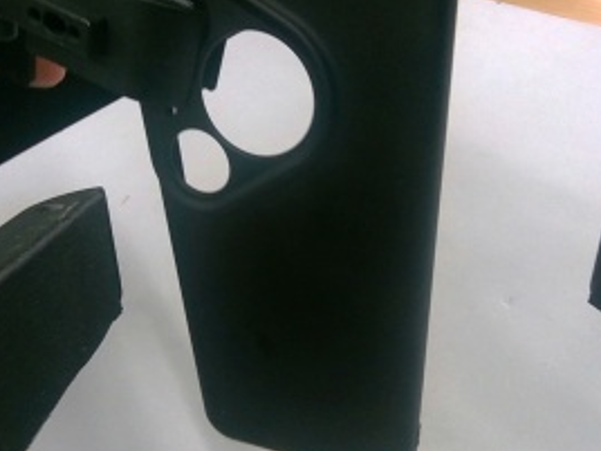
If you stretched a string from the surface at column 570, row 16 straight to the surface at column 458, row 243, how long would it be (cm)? approximately 29.9 cm
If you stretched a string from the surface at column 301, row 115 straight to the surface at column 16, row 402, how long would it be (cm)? approximately 34.3 cm
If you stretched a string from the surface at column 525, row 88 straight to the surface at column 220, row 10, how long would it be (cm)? approximately 29.7 cm
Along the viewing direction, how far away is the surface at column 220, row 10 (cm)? approximately 11.2 cm
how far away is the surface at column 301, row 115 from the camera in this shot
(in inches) approximately 15.4 in
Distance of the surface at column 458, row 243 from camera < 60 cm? yes
